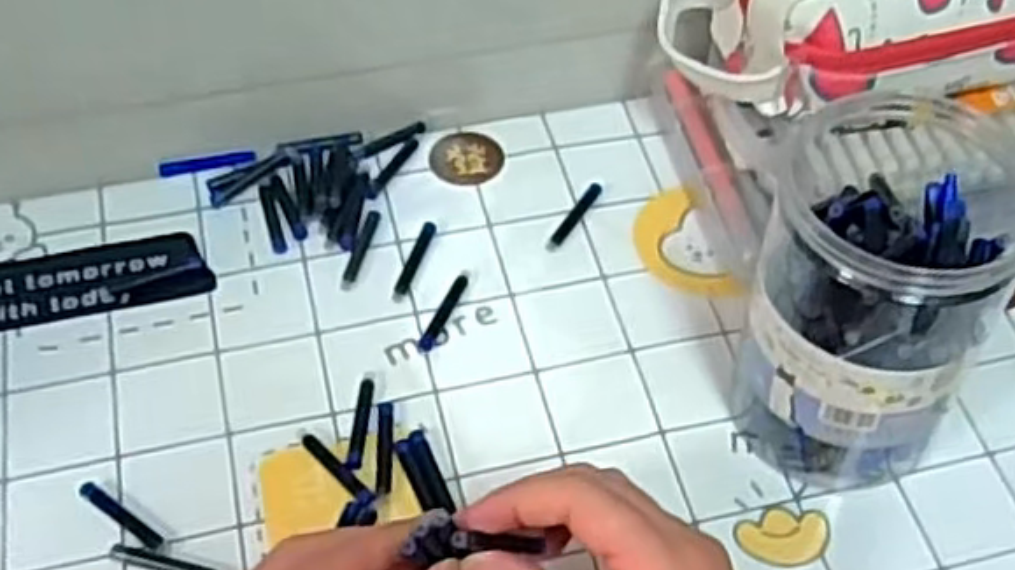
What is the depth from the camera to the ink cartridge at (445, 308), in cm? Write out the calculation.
Edge pixels: (468, 275), (422, 353)
True size across the view ≈ 4.5 cm
Size in pixels = √((468 - 422)² + (353 - 275)²) = 91 px
Focal length ≈ 1130 px
Depth = focal length × true size / size in pixels = 1130 × 4.5 / 91 = 55.9 cm
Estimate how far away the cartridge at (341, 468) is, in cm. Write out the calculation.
Edge pixels: (303, 435), (369, 501)
True size across the view ≈ 4.2 cm
Size in pixels = √((369 - 303)² + (501 - 435)²) = 93 px
Depth = focal length × true size / size in pixels = 1130 × 4.2 / 93 = 51.0 cm
